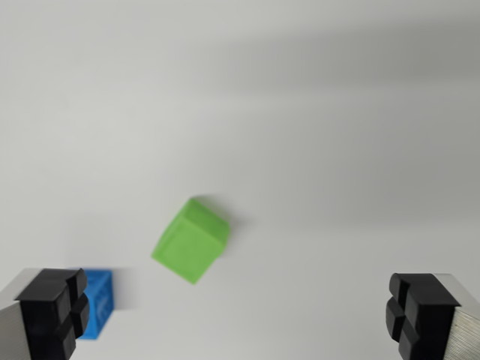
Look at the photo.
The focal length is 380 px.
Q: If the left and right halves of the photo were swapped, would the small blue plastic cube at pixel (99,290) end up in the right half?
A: yes
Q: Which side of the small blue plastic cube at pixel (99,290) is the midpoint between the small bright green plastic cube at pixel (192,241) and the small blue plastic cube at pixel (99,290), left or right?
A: right
